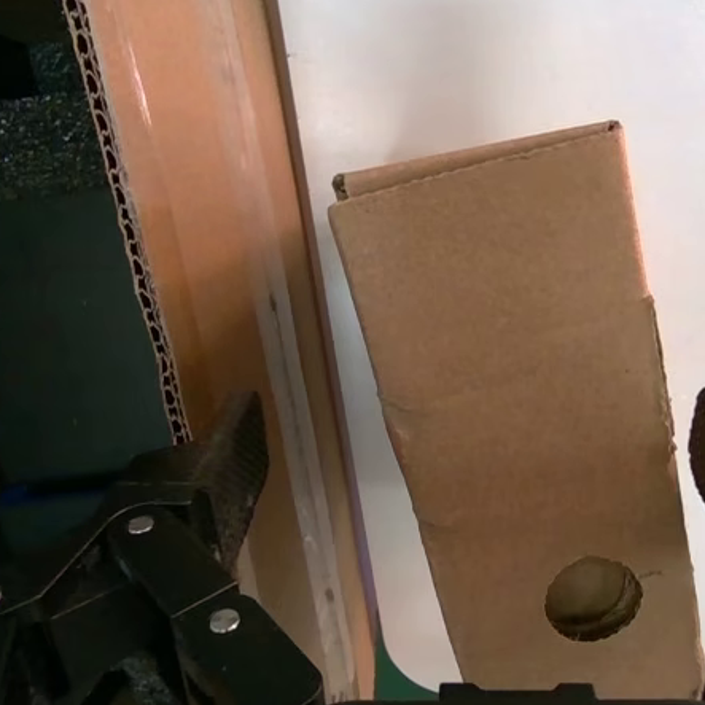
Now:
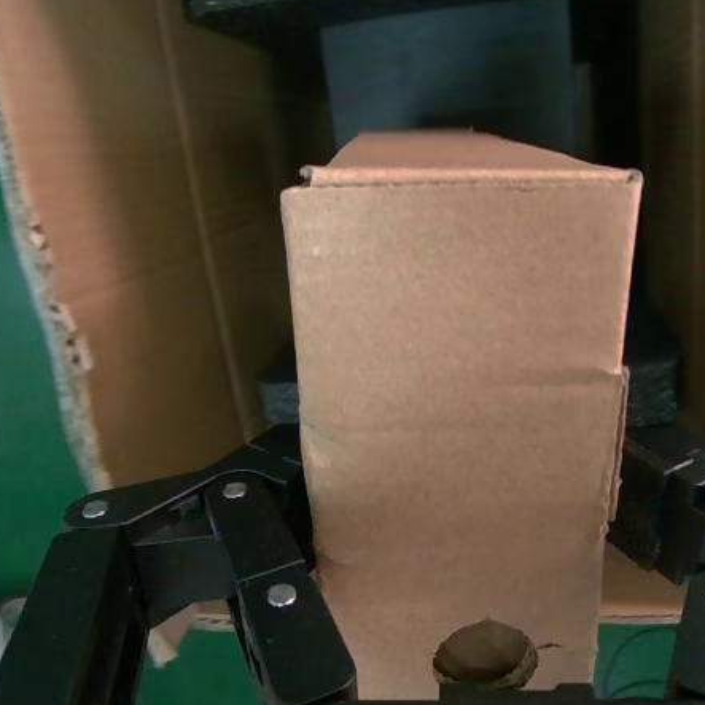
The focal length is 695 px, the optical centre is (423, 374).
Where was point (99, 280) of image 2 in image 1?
out of view
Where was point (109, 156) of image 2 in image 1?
out of view
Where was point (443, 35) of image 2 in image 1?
[57, 220]
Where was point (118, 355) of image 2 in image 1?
out of view
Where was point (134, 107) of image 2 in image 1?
out of view
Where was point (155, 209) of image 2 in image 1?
out of view
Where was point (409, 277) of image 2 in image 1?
moved
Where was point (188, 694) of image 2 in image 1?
out of view
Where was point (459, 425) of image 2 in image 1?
moved
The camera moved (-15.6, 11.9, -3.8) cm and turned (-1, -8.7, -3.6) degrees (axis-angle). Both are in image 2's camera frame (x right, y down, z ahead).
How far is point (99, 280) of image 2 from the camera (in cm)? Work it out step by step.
Match in image 1: out of view, so can't triangulate
Depth ~ 32.1 cm
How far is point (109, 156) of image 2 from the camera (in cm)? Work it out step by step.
Match in image 1: out of view, so can't triangulate
Depth ~ 33.1 cm
